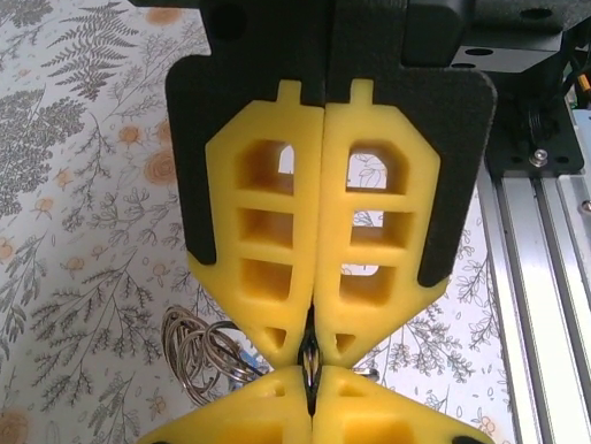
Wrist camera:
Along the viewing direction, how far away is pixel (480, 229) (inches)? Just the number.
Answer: 12.9
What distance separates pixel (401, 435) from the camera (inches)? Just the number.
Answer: 2.8
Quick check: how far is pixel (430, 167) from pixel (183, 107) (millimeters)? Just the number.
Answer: 43
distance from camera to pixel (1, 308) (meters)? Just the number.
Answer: 0.329
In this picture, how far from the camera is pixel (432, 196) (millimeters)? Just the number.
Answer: 77
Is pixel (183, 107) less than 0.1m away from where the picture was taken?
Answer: yep
